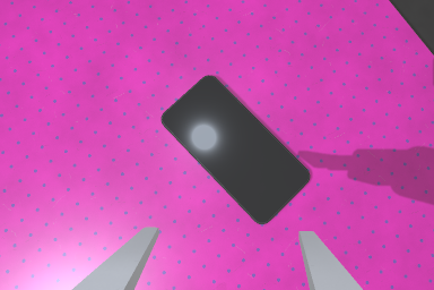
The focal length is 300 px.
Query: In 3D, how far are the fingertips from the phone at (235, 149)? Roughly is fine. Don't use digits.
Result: One hundred seventy-six millimetres
